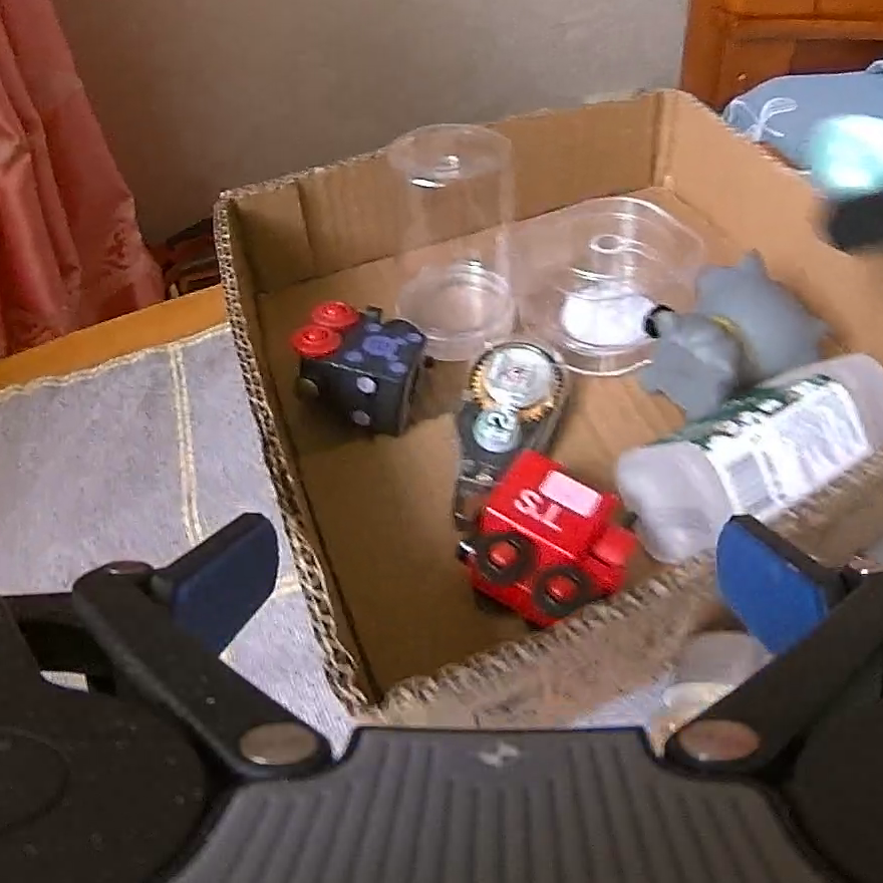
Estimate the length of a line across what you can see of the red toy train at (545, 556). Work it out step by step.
True size ≈ 4.7 cm
Edge pixels: (514, 610), (586, 486)
Apparent size = √((586 - 514)² + (610 - 486)²) = 143 px
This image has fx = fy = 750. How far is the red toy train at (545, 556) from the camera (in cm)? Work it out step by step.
Depth = focal length · true size / apparent size = 750 · 4.7 / 143 = 24.7 cm
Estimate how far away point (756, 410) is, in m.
0.22
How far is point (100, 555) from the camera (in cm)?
26.2
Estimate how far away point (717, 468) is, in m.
0.21
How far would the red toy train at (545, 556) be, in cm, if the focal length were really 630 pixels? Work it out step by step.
Depth = focal length · true size / apparent size = 630 · 4.7 / 143 = 20.7 cm
